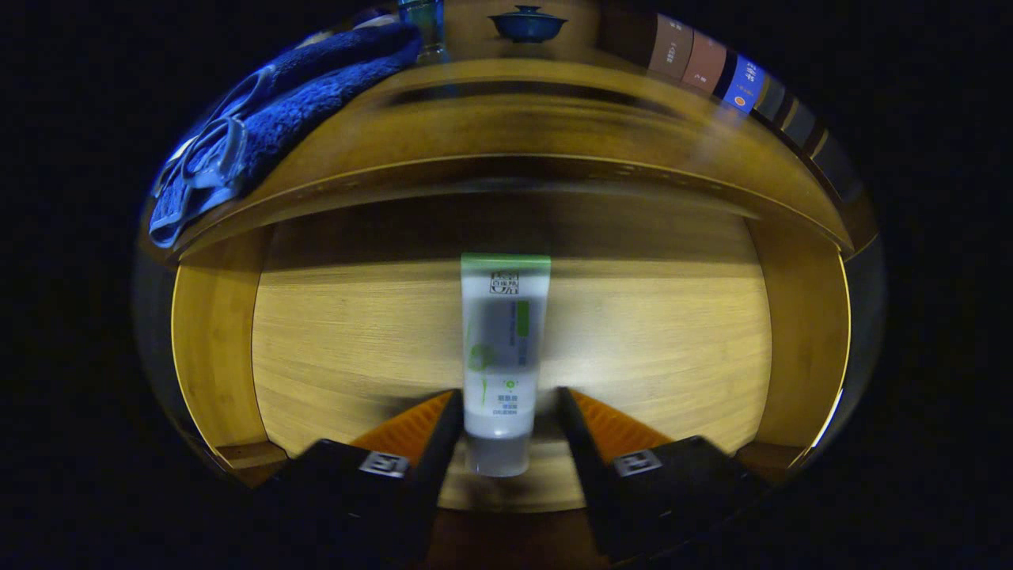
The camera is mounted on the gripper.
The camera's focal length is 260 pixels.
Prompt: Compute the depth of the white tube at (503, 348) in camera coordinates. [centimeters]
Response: Maybe 12.5 cm.

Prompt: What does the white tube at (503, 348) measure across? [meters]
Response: 0.039 m or so.

